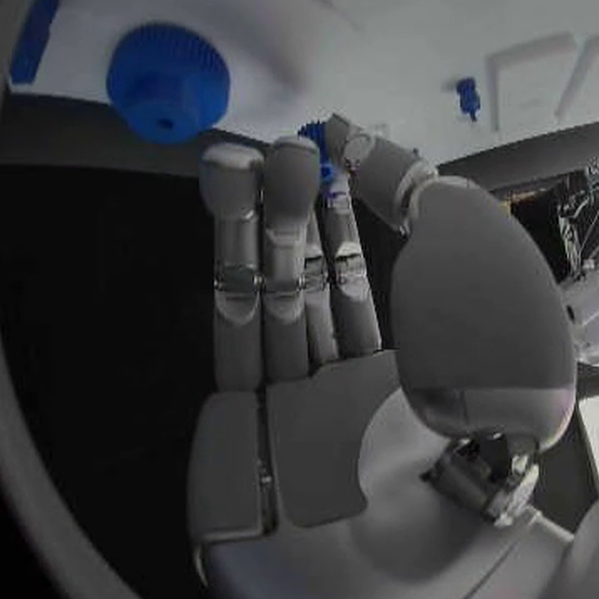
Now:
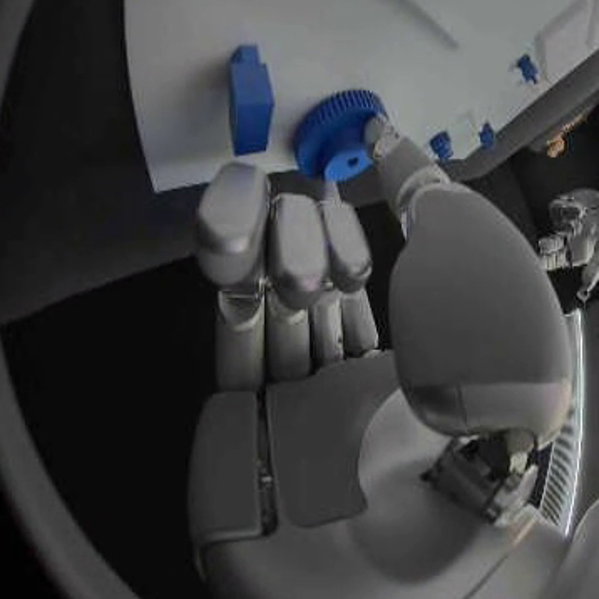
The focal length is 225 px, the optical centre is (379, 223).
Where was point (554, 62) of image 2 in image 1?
[510, 109]
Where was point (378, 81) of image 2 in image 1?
[210, 21]
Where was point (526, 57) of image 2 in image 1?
[470, 83]
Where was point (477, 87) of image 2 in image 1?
[391, 93]
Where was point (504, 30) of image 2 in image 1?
[431, 13]
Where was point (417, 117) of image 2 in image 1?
[295, 100]
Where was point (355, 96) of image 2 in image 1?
[171, 34]
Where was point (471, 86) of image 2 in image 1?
[379, 85]
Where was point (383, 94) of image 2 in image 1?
[225, 45]
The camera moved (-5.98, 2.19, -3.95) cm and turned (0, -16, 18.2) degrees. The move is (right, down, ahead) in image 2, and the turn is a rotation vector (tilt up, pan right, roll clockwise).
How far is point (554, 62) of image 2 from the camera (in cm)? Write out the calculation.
Same point in image 1: (510, 109)
Lens distortion: too large to triangulate
Estimated depth ≈ 16.3 cm
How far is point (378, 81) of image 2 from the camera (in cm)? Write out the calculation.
Same point in image 1: (210, 21)
Lens distortion: too large to triangulate
Estimated depth ≈ 11.3 cm
